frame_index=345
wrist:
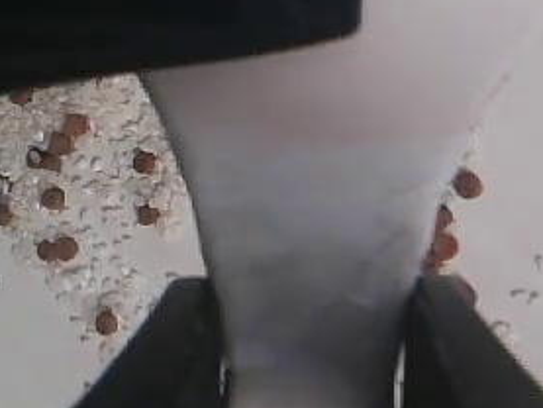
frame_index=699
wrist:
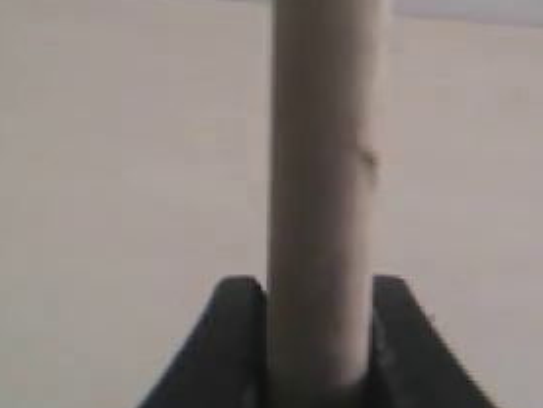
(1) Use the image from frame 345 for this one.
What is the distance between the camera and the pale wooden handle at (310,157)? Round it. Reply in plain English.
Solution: Roughly 11 cm from the viewpoint.
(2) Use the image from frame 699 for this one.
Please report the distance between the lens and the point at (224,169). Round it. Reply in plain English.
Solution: Close to 42 cm.
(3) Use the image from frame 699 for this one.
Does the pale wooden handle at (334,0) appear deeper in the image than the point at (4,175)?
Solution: Nope.
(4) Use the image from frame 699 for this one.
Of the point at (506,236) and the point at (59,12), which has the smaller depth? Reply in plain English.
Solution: Looks like the point at (506,236).
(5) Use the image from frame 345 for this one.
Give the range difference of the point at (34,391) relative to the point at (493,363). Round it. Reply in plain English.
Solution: Around 26 cm, I think.
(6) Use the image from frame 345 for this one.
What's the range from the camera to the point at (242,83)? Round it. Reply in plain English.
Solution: It's 10 cm away.
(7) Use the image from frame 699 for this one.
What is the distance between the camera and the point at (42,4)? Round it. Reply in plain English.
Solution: 51 cm from the camera.
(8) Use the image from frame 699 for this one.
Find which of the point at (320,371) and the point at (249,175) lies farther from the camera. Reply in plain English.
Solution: The point at (249,175).
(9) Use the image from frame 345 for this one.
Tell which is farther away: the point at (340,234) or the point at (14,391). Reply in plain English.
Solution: The point at (14,391), I'd say.
